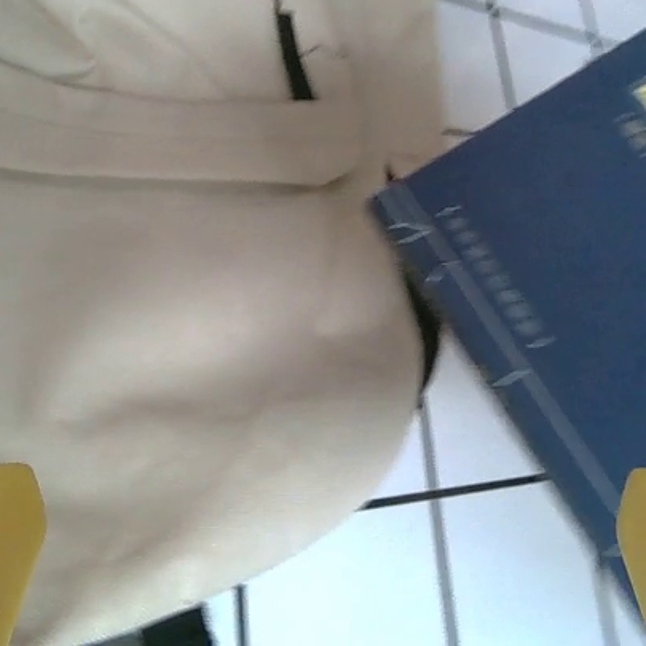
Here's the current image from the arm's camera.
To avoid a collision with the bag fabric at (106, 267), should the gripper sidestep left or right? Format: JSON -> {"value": "right"}
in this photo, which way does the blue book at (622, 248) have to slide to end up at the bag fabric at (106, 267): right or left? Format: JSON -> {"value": "left"}
